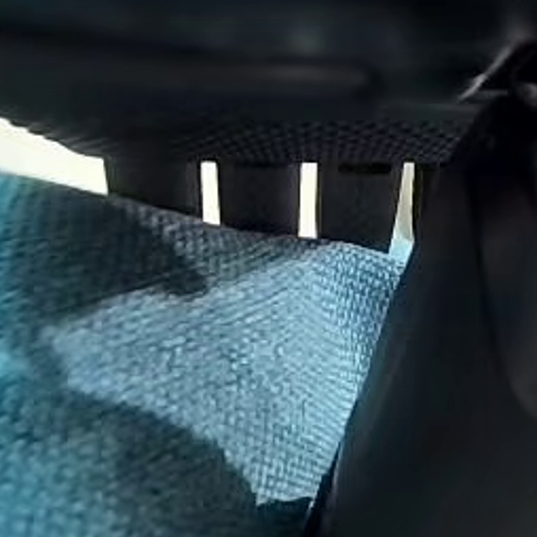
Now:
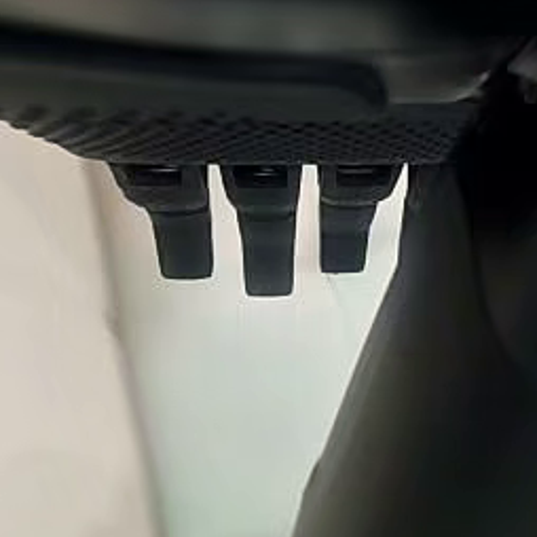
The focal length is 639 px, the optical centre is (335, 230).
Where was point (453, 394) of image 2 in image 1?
on the gripper
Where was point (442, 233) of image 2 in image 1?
on the gripper
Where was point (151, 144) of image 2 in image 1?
on the gripper
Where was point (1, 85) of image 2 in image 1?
on the gripper
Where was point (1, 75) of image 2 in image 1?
on the gripper
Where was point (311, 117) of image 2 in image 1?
on the gripper
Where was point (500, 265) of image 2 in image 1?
on the gripper
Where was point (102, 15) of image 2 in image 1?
on the gripper
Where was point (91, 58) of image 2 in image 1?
on the gripper
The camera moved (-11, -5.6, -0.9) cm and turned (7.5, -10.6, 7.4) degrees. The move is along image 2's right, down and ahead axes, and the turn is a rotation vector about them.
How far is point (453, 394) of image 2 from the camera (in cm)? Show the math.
In image 1: it moves with the camera, so can't triangulate
Depth by eye ≈ 7.2 cm
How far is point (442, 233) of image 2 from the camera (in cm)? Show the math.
In image 1: it moves with the camera, so can't triangulate
Depth by eye ≈ 7.2 cm
